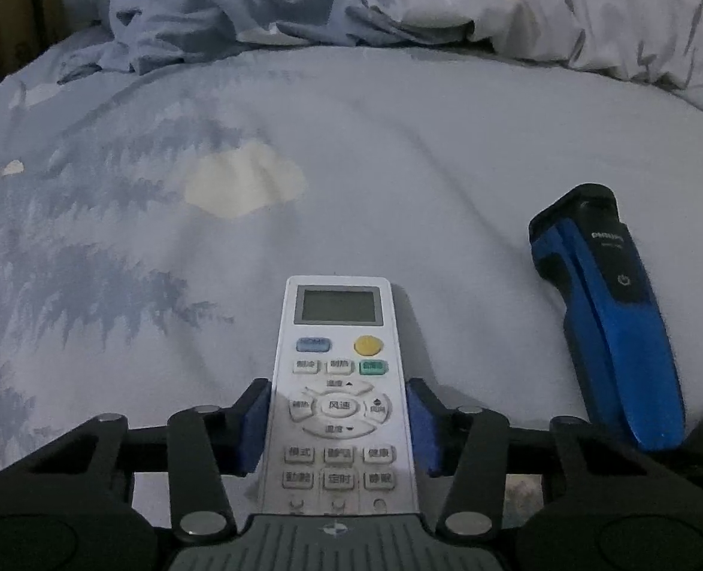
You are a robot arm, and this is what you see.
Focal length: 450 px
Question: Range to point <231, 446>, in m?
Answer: 0.098 m.

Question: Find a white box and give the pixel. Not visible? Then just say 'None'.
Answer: None

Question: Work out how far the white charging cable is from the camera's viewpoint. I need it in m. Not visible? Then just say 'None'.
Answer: None

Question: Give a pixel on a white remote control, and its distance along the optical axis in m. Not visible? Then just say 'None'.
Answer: <338, 357>, 0.154 m

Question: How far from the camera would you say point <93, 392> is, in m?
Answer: 0.152 m.

